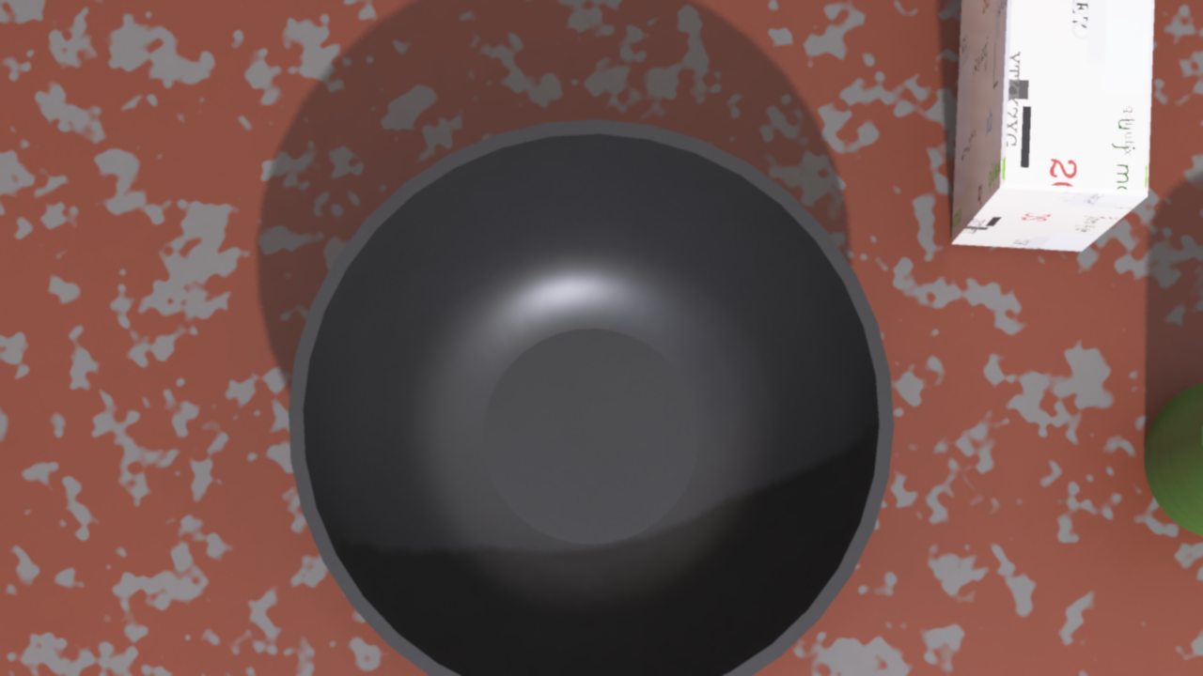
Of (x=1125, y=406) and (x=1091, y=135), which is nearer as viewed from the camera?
(x=1091, y=135)

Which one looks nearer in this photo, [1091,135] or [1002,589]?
[1091,135]

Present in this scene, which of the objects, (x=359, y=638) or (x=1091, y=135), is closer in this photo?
(x=1091, y=135)

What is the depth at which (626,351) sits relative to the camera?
60.4 centimetres

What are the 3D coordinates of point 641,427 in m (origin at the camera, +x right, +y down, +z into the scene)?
(0.009, 0.020, 0.602)

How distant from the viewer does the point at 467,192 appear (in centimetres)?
57.6

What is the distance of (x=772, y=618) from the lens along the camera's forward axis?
1.856ft

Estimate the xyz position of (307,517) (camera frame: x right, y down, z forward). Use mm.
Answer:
(-59, 36, 553)

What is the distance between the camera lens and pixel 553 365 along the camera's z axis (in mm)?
603

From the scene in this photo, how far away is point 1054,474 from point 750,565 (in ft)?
0.241

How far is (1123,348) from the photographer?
0.608 meters

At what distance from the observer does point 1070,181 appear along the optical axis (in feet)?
1.764

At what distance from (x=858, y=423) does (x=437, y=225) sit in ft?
0.322

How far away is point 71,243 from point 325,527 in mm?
103

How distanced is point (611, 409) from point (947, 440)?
7.5 centimetres

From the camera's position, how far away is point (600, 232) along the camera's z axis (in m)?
0.595

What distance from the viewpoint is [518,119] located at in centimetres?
61.4

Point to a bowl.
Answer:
[591, 410]
